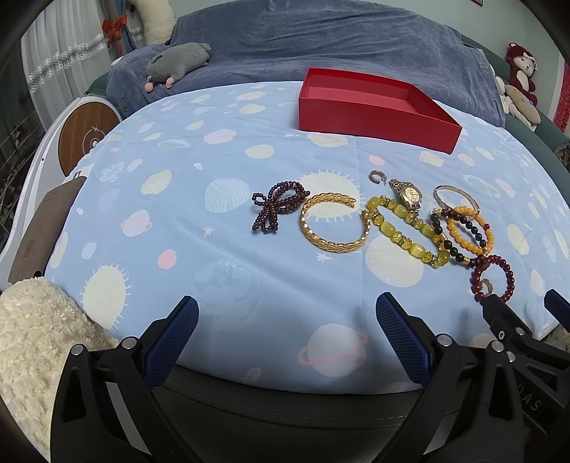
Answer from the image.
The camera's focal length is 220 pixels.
**Question:** Now find how far the dark purple bead bow at 276,208 is from the planet-print blue cloth at 178,221.
**Answer:** About 92 millimeters apart.

**Question:** Which one is deeper in the image, the small gold-faced wristwatch at 408,196 or the spot at 397,89?
**Answer:** The spot at 397,89, it's more distant.

**Question:** Looking from the camera, how much further away is the shallow red cardboard box at 374,110 than the dark purple bead bow at 276,208?
**Answer:** Depth difference is 50 millimeters.

**Question:** Can you estimate how far the shallow red cardboard box at 374,110 is from the spot at 266,376?
**Answer:** roughly 298 millimeters

**Question:** Which one is more in the foreground, the spot at 244,389 or the planet-print blue cloth at 178,221?
**Answer:** The spot at 244,389 is in front.

**Question:** Depth of the spot at 331,93 from the viewer?
**Answer:** Roughly 386 millimeters from the viewpoint.

**Question:** Which object lies further away from the lens, the spot at 396,312 or the spot at 260,151?
**Answer:** I'd go with the spot at 260,151.

**Question:** Give me the direct distance from the small gold-faced wristwatch at 408,196 to the spot at 396,312.
**Answer:** Just about 130 millimeters.

